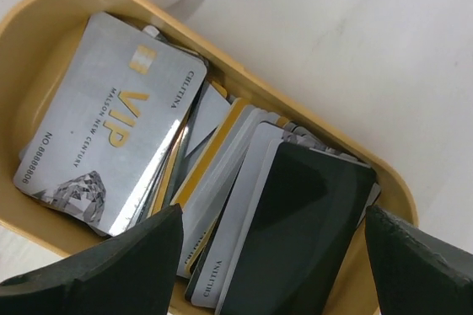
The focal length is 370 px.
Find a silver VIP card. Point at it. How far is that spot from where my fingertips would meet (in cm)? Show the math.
Where the fingertips would meet: at (272, 211), depth ≈ 15.0 cm
Silver VIP card: at (98, 147), depth ≈ 15.9 cm
Forward = object depth - fingertip depth = 15.9 - 15.0 = 0.9 cm
Right of the fingertips ≈ -7.6 cm
Down from the fingertips ≈ -2.7 cm
Total distance = √(forward² + right² + down²) = √(0.9² + (-7.6)² + (-2.7)²) = 8.1 cm
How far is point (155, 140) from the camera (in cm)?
16.0
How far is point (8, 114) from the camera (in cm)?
15.2
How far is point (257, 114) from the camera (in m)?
0.165
